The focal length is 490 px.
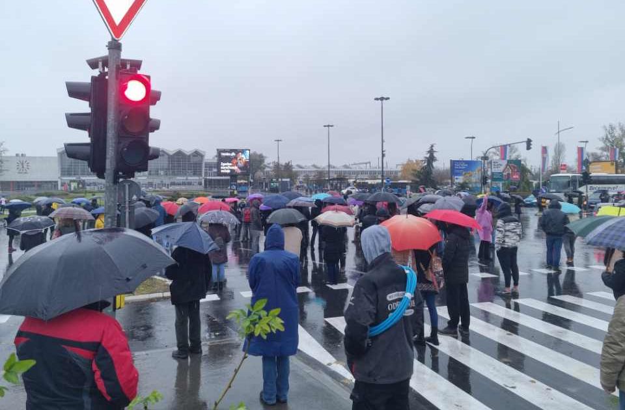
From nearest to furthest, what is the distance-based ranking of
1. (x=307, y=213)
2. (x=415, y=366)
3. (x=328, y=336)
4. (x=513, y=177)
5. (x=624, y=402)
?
1. (x=624, y=402)
2. (x=415, y=366)
3. (x=328, y=336)
4. (x=307, y=213)
5. (x=513, y=177)

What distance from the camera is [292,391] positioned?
5.61m

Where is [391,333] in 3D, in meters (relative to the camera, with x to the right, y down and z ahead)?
(0.61, 0.98, 3.72)

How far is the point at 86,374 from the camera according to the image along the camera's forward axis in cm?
294

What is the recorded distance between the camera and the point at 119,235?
11.4 ft

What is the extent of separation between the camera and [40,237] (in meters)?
11.4

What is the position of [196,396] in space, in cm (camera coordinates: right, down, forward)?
(-131, 216, 547)

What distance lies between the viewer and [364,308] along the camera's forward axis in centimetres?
360

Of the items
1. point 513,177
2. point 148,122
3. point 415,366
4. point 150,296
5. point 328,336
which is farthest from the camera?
point 513,177

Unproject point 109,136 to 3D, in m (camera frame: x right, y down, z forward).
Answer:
(-2.01, -0.67, 4.82)

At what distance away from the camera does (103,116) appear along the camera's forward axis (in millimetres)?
5125

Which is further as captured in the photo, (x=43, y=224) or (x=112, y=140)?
(x=43, y=224)

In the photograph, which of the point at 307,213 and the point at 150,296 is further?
the point at 307,213

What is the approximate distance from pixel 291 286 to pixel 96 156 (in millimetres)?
2511

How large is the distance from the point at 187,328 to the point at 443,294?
20.1 ft

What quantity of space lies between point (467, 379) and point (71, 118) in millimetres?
5757

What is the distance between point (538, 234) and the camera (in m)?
22.6

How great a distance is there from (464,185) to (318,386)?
49190mm

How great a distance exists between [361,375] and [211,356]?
3.62 metres

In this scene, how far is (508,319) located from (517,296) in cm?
181

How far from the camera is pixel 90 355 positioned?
9.64 ft

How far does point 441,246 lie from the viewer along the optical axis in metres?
13.4

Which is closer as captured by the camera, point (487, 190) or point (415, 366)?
point (415, 366)
